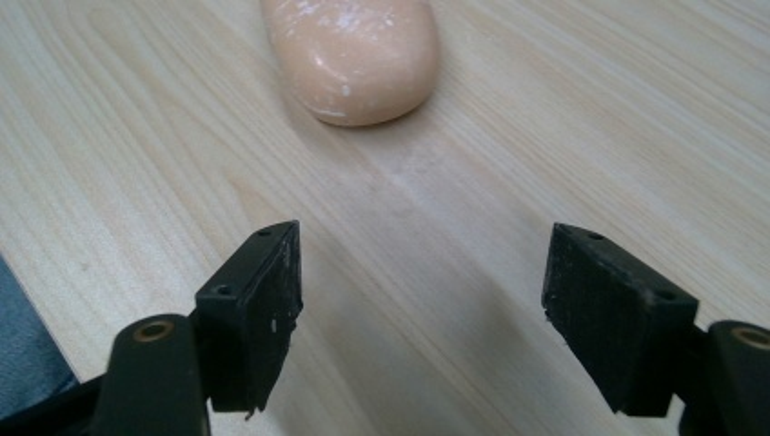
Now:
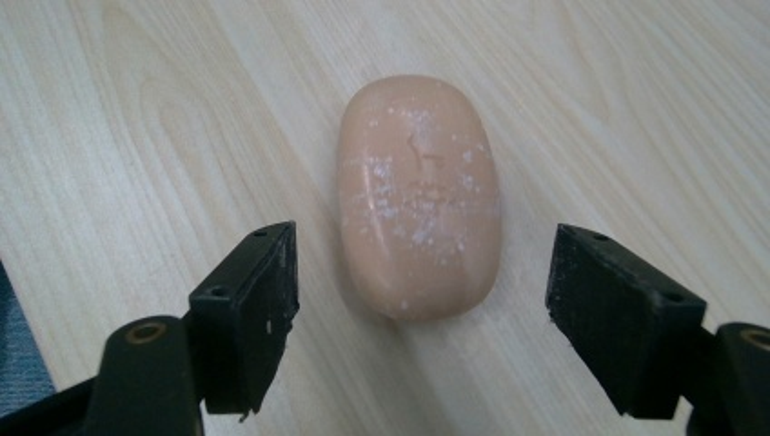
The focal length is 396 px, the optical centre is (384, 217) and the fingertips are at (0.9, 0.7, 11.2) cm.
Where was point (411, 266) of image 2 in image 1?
[341, 49]
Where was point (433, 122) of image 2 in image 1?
out of view
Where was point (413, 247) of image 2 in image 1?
[339, 32]
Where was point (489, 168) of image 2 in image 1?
out of view
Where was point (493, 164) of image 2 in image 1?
out of view
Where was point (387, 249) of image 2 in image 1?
[313, 39]
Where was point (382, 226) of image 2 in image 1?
[305, 22]
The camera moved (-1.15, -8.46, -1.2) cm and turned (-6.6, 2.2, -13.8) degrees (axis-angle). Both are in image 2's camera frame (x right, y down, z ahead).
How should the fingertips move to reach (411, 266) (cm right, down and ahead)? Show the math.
Match in image 1: (341, 49)
Lens distortion: small
With the camera's turn undone = (341, 49) rotated by (6.6, -2.2, 13.8) degrees = (372, -16)
Parallax in y = -16 - 266 = -282 px
Pixels from centre = -16 - 217 = -233 px
Depth = (focal length * move down - pixels from centre * move ahead) / parallax = (396 * (-8.46) - (-233) * (-1.2)) / (-282) = (-3350.16 - 279.6) / (-282) = -3629.76 / (-282) = 12.9 cm
Right of the camera = (x - centre x) * depth / focal length = (411 - 384) * 12.9 / 396 = 0.9 cm
Down from the camera = (y - centre y) * depth / focal length = (266 - 217) * 12.9 / 396 = 1.6 cm
Offset = (right, down, depth) - fingertips = (0.9, 1.6, 12.9) - (0.9, 0.7, 11.2) = (0.0, 0.9, 1.7) cm
Between the fingers? maybe
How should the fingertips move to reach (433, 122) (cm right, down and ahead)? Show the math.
Match in image 1: out of view, so can't triangulate
Depth by eye ≈ 14.0 cm
Right of the camera = (x - centre x) * depth / focal length = (433 - 384) * 14.0 / 396 = 1.7 cm
Down from the camera = (y - centre y) * depth / focal length = (122 - 217) * 14.0 / 396 = -3.4 cm
Offset = (right, down, depth) - fingertips = (1.7, -3.4, 14.0) - (0.9, 0.7, 11.2) = (0.8, -4.1, 2.8) cm
Between the fingers? no
